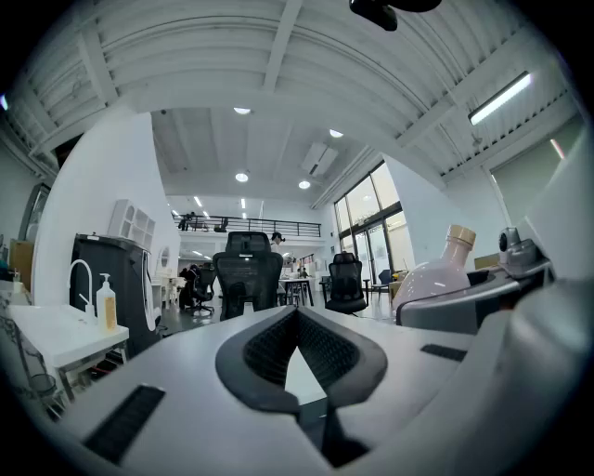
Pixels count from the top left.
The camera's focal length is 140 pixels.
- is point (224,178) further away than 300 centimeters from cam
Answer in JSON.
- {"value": true}
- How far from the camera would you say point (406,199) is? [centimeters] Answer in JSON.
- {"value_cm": 321.9}
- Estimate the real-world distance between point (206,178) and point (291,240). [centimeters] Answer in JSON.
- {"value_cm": 494.7}
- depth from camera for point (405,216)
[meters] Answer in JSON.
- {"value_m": 3.295}
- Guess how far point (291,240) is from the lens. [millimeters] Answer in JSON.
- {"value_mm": 6879}
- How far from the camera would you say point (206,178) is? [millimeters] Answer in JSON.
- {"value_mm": 5428}
